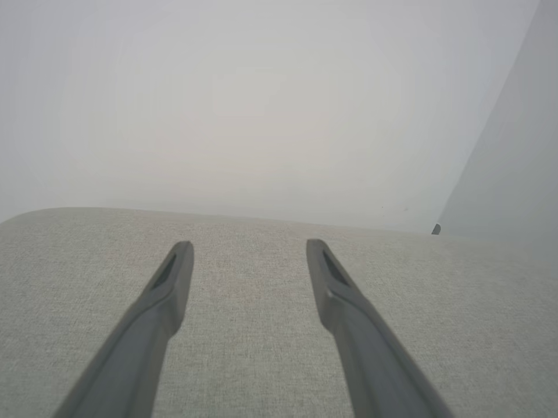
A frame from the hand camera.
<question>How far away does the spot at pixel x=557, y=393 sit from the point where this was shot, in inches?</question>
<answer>9.2 in.</answer>
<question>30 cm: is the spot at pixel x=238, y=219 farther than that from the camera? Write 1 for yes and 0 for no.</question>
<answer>1</answer>
